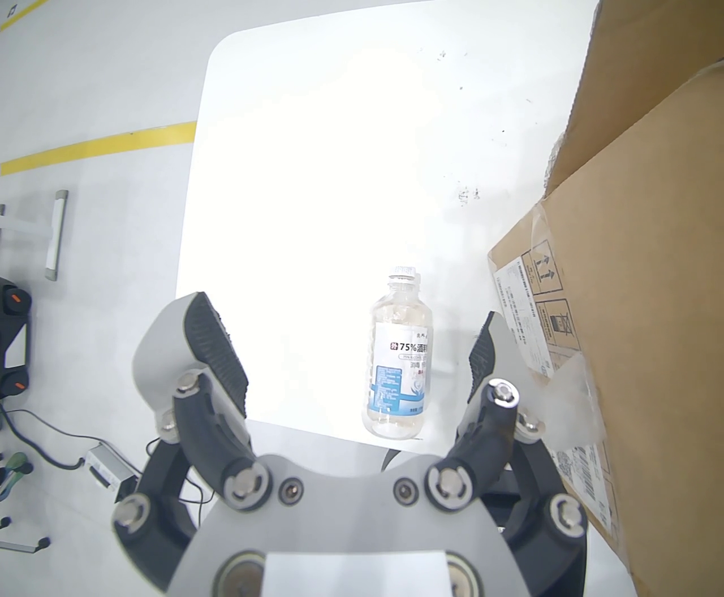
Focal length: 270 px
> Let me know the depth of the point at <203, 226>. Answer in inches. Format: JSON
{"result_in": 15.7}
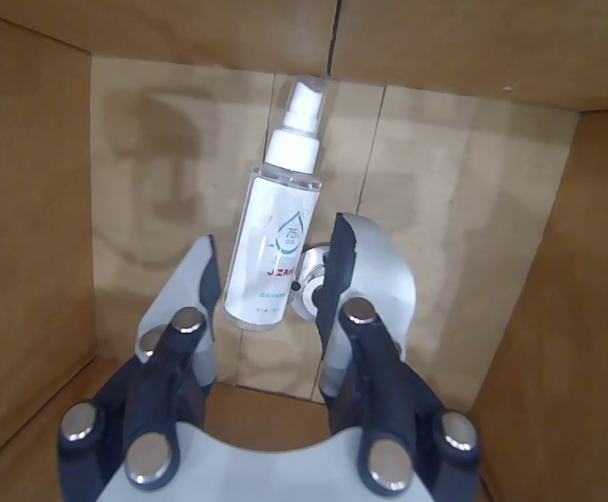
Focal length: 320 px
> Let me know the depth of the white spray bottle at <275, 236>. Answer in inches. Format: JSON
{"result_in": 6.5}
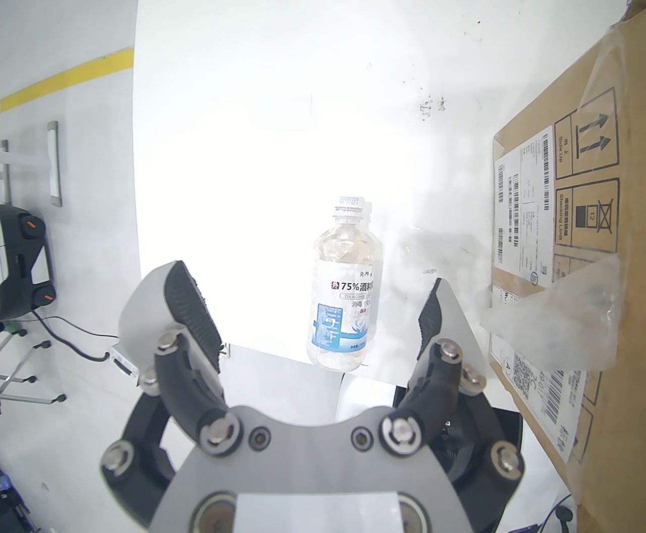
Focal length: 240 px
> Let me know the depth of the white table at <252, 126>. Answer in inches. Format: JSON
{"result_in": 11.5}
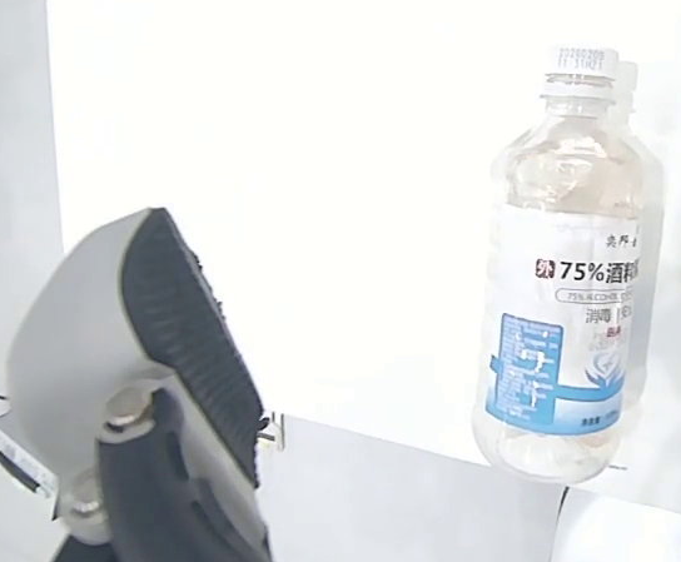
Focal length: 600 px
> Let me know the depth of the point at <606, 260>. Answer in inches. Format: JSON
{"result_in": 8.4}
